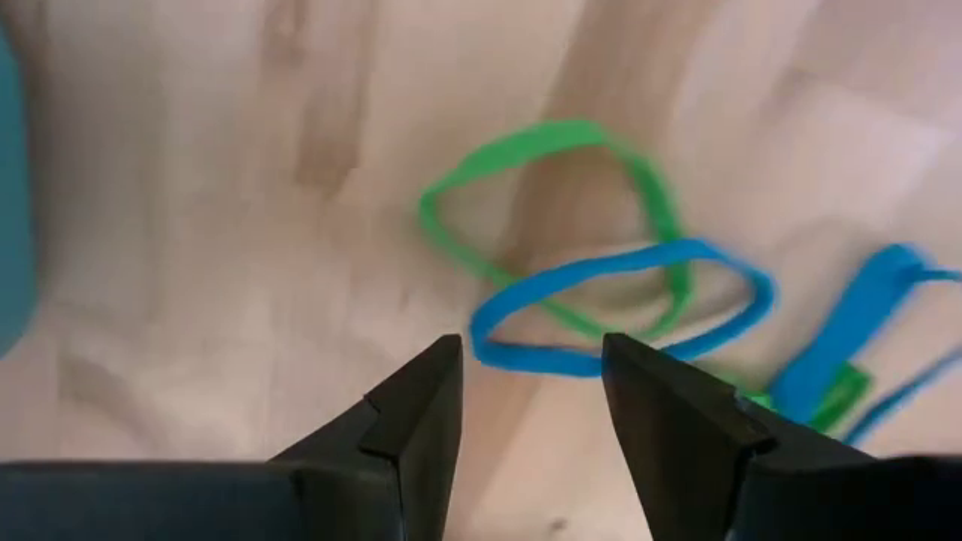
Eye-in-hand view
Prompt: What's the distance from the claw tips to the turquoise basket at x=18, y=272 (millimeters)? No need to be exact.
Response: Approx. 113 mm

